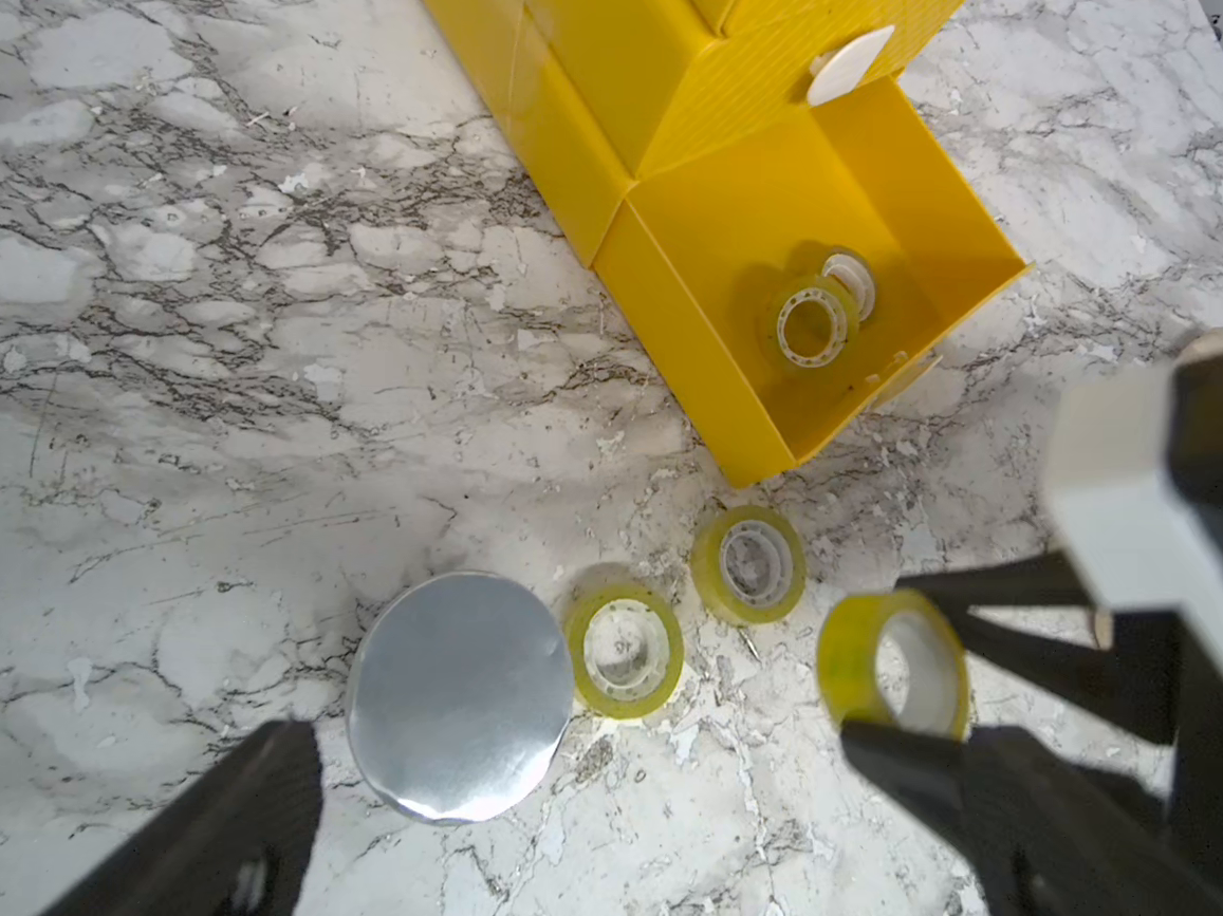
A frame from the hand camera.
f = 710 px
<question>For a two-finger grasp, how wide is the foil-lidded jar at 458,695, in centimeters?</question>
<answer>6.0 centimeters</answer>
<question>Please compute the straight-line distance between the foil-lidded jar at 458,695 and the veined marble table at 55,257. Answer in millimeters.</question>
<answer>231 millimeters</answer>
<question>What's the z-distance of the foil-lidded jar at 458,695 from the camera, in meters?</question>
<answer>0.197 meters</answer>
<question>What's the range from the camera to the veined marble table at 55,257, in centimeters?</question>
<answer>27.7 centimeters</answer>
